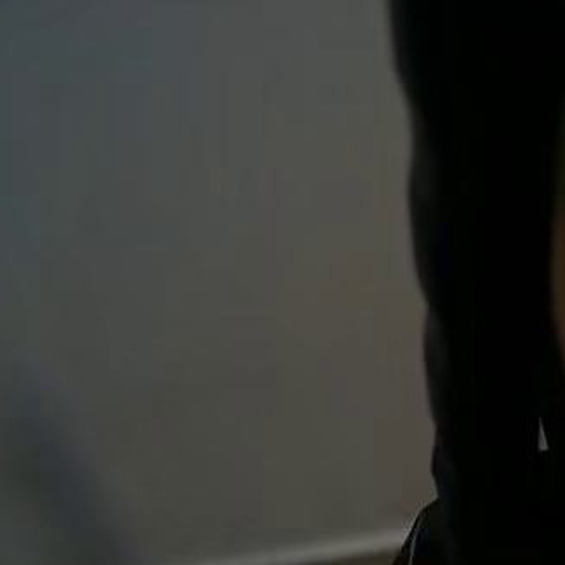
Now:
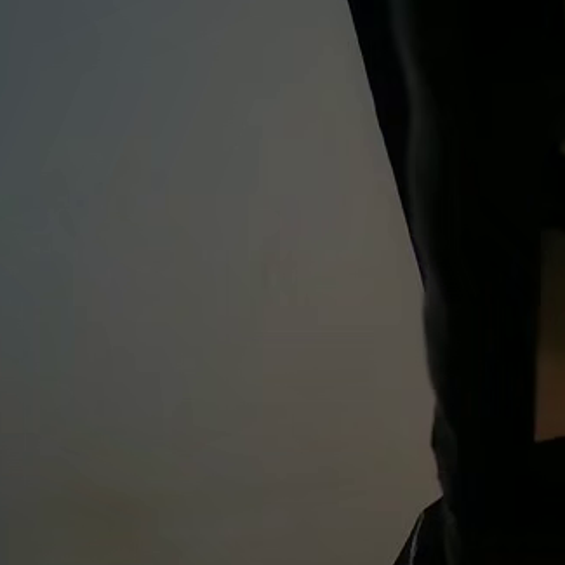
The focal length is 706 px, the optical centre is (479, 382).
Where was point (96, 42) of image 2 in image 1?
out of view
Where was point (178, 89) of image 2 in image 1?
out of view
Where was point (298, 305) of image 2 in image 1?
[309, 155]
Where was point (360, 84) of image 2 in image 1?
out of view
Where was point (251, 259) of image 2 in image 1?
[249, 100]
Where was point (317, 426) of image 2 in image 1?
[342, 303]
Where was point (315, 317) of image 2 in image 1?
[331, 169]
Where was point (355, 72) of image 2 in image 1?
out of view
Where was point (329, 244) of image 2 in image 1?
[342, 72]
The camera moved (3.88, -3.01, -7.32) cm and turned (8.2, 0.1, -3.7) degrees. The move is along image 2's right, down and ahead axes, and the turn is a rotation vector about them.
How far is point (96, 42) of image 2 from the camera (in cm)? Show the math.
Same point in image 1: out of view, so can't triangulate
Depth by eye ≈ 46.1 cm
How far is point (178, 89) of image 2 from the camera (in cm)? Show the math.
Same point in image 1: out of view, so can't triangulate
Depth by eye ≈ 47.8 cm
